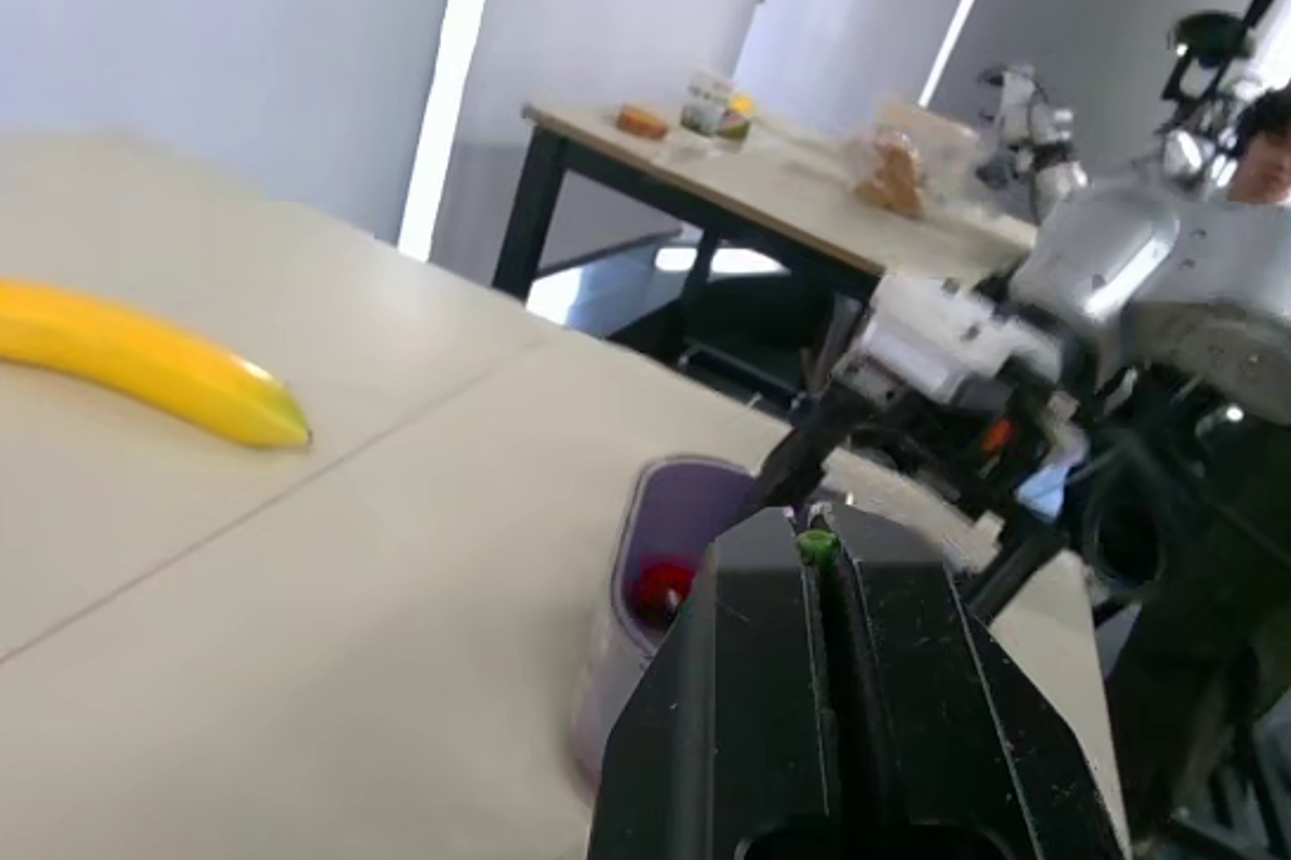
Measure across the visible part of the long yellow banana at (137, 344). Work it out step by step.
Physical span ≈ 3.5 cm
Opposite edges: (123, 391), (146, 317)
Span in the image = √((146 − 123)² + (391 − 317)²) = 77 px
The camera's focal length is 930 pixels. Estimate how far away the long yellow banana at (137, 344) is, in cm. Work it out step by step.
Distance from the camera = focal length × physical span / span in the image = 930 × 3.5 / 77 = 42.3 cm
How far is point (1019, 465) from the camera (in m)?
0.302
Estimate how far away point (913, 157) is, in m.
1.485
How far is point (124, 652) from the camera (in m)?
0.296
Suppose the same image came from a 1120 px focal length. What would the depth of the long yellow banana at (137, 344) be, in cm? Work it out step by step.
Distance from the camera = focal length × physical span / span in the image = 1120 × 3.5 / 77 = 50.9 cm
